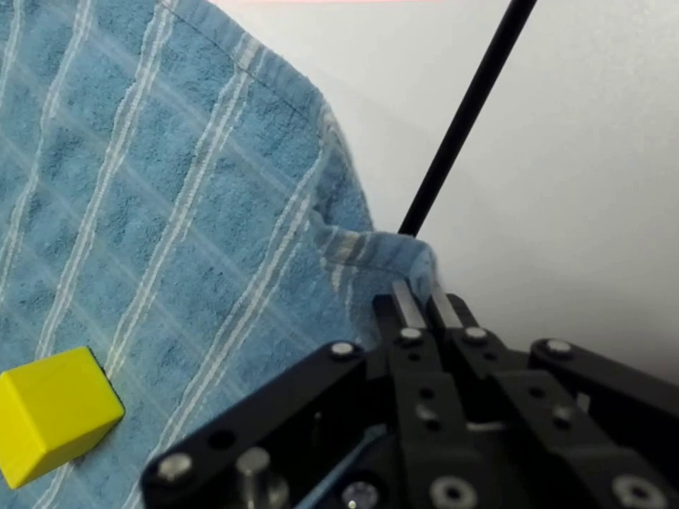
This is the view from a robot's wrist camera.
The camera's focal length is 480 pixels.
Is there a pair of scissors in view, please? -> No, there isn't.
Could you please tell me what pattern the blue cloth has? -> Pale stripes
Can you estimate how far the white table located at (617,177) is from point (203,409)? Say it as you would aloud. -> twenty-one centimetres
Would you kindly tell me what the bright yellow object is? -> It is a plain yellow block.
Measure how far the yellow block located at (51,414) and the blue towel located at (158,212) are from each other. Say it as you would aloud. -> twelve centimetres
Depth to the yellow block located at (51,414), please. Say it as you would aloud. -> twenty-five centimetres
Depth reading at the white table located at (617,177)? Say it as you would aloud. -> fifteen centimetres
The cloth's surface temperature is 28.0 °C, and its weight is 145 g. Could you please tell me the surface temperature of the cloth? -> 28.0 °C
